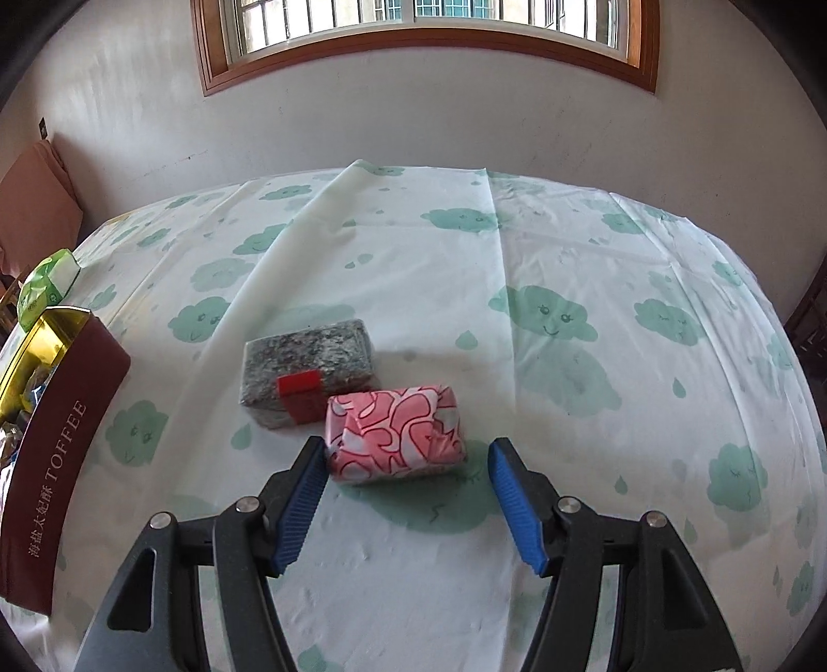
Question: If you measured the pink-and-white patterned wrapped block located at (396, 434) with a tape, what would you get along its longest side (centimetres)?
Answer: 4.9 centimetres

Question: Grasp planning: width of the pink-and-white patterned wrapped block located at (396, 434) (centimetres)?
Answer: 3.2 centimetres

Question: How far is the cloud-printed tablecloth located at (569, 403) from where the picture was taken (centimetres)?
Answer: 13.8 centimetres

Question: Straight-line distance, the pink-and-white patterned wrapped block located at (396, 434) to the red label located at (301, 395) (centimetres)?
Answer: 4.2 centimetres

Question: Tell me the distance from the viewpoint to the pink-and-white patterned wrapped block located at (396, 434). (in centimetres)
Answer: 10.7 centimetres

